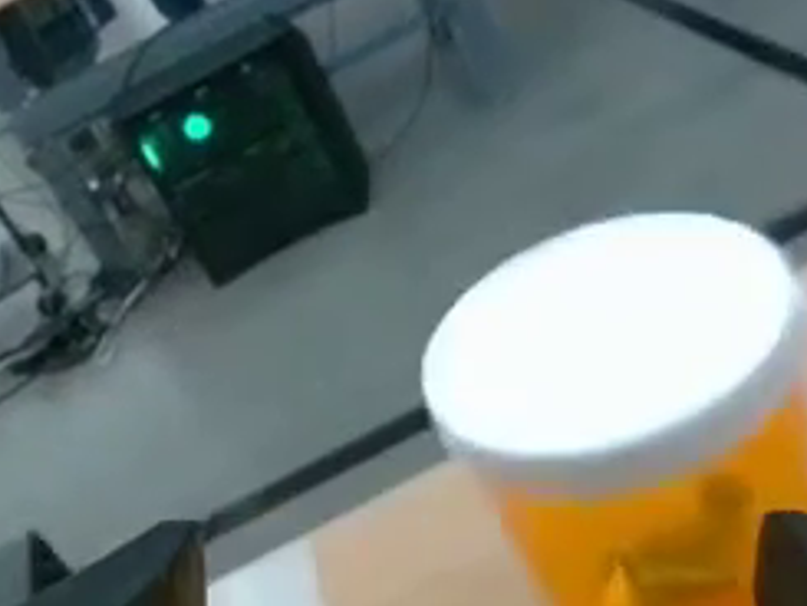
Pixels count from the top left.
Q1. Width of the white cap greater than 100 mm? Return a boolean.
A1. False

